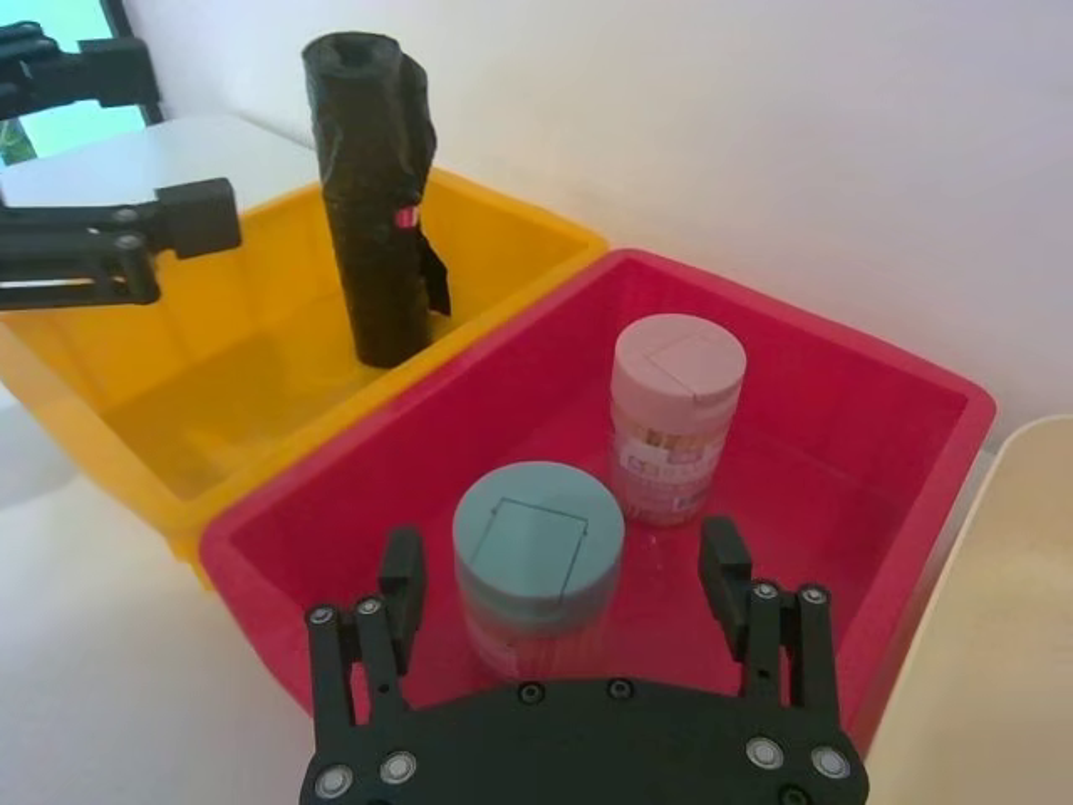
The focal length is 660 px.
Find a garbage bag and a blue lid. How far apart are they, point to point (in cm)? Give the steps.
Garbage bag: at (374, 133), depth ≈ 27.2 cm
Blue lid: at (539, 527), depth ≈ 18.6 cm
Difference across the image ≈ 16.2 cm
Depth difference = 27.2 − 18.6 = 8.6 cm
Straight-line distance = √(difference across the image² + depth difference²) = √(16.2² + 8.6²) = 18.3 cm
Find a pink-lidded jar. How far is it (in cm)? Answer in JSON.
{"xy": [679, 364], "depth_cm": 24.3}
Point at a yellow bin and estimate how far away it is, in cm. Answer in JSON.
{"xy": [185, 398], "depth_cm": 34.3}
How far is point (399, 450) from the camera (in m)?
0.249
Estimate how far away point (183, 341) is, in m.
0.352
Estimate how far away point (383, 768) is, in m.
0.100
